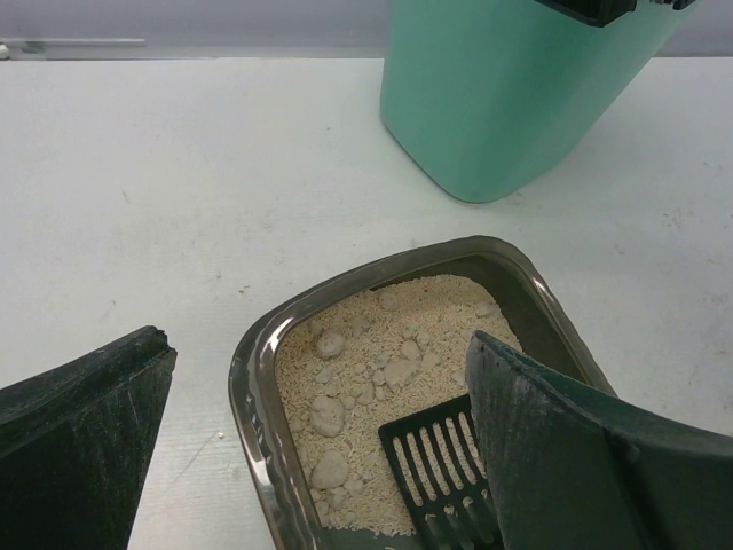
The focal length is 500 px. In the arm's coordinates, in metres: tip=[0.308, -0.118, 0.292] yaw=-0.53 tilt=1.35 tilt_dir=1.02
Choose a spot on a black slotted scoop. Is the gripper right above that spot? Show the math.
Black slotted scoop: pixel (430, 438)
Where the gripper would land: (303, 454)
Error right in the picture ≈ 0.100 m
Error up in the picture ≈ 0.013 m
Picture right, in the arm's axes = (cos(yaw), sin(yaw)) = (cos(-0.53), sin(-0.53)) = (0.863, -0.506)
Picture up, in the arm's axes = (-sin(yaw), cos(yaw)) = (0.506, 0.863)
Move = error right × picture right + error up × picture up = 0.100 × (0.863, -0.506) + 0.013 × (0.506, 0.863) = (0.093, -0.039) m
Target = tip + move = (0.308, -0.118) + (0.093, -0.039) = (0.401, -0.157) m
Length of the move = √(0.093² + (-0.039)²) = 0.101 m
Lined up (within 0.02 m)? 0.101 ≥ 0.02, so no
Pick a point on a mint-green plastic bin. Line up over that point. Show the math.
Mint-green plastic bin: pixel (507, 73)
Where the gripper would land: (303, 454)
Error right in the picture ≈ 0.136 m
Error up in the picture ≈ 0.240 m
Picture right, in the arm's axes = (cos(yaw), sin(yaw)) = (cos(-0.53), sin(-0.53)) = (0.863, -0.506)
Picture up, in the arm's axes = (-sin(yaw), cos(yaw)) = (0.506, 0.863)
Move = error right × picture right + error up × picture up = 0.136 × (0.863, -0.506) + 0.240 × (0.506, 0.863) = (0.239, 0.138) m
Target = tip + move = (0.308, -0.118) + (0.239, 0.138) = (0.547, 0.020) m
Length of the move = √(0.239² + 0.138²) = 0.276 m
Lined up already (within 0.02 m)? 0.276 ≥ 0.02, so no
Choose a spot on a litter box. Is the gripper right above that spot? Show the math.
Litter box: pixel (481, 258)
Where the gripper would land: (303, 454)
Error right in the picture ≈ 0.131 m
Error up in the picture ≈ 0.135 m
Picture right, in the arm's axes = (cos(yaw), sin(yaw)) = (cos(-0.53), sin(-0.53)) = (0.863, -0.506)
Picture up, in the arm's axes = (-sin(yaw), cos(yaw)) = (0.506, 0.863)
Move = error right × picture right + error up × picture up = 0.131 × (0.863, -0.506) + 0.135 × (0.506, 0.863) = (0.181, 0.050) m
Target = tip + move = (0.308, -0.118) + (0.181, 0.050) = (0.489, -0.068) m
Length of the move = √(0.181² + 0.050²) = 0.188 m
Lined up (within 0.02 m)? 0.188 ≥ 0.02, so no
